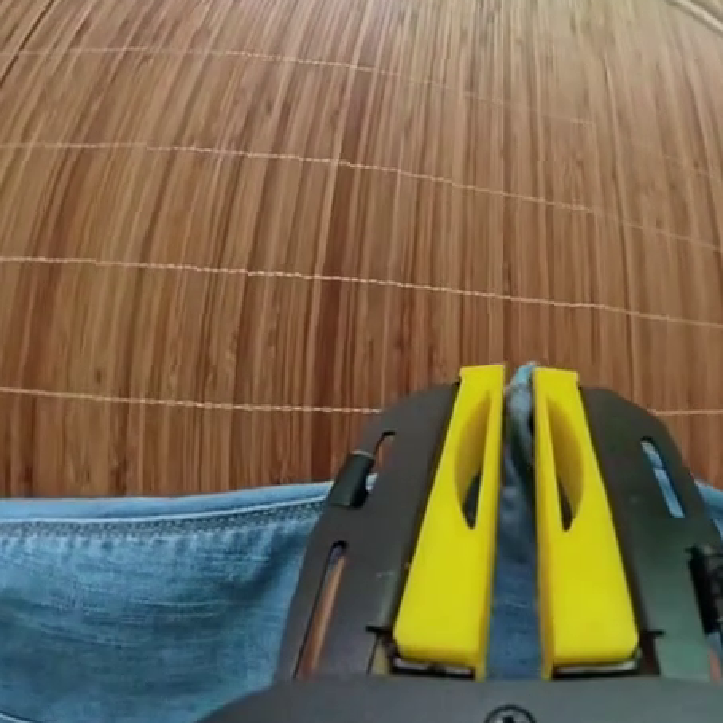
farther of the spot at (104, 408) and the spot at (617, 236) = spot at (617, 236)
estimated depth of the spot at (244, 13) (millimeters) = 207
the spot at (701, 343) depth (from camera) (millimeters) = 209
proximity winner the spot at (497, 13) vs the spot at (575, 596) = spot at (575, 596)
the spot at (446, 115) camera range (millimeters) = 210
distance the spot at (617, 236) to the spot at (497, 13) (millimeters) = 167
